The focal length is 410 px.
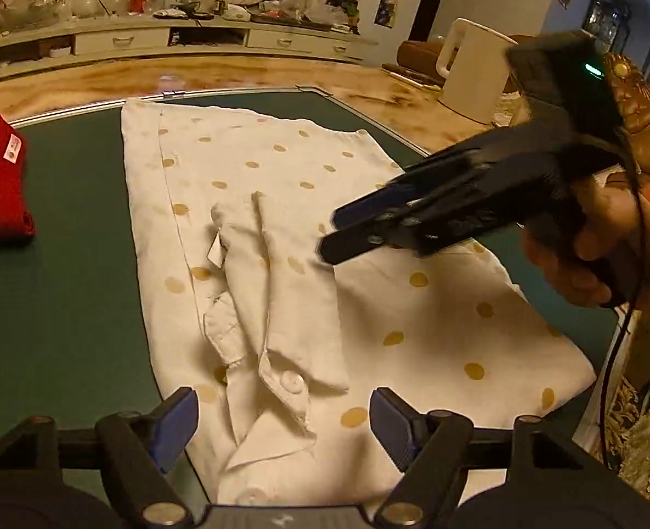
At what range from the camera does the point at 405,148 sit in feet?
1.751

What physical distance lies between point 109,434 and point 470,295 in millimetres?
240

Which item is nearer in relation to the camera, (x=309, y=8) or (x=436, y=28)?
(x=309, y=8)

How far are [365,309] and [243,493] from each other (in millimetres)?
133

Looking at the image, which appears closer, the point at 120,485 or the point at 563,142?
the point at 120,485

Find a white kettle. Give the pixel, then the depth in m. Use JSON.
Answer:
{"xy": [473, 68], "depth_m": 0.861}

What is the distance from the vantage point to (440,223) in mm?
199

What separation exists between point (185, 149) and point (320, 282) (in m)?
0.230

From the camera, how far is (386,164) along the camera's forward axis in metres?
0.450

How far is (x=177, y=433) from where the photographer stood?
11.2cm

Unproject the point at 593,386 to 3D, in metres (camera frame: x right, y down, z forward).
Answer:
(0.227, 0.097, 0.275)

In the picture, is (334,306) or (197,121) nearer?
(334,306)

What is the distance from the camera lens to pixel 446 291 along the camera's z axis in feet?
0.875

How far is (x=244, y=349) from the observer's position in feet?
0.623

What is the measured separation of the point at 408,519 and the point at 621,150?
0.679ft

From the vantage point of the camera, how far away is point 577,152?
0.564 ft

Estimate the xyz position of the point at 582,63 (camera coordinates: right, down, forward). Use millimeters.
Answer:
(130, -101, 155)

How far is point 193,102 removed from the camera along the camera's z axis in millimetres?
480
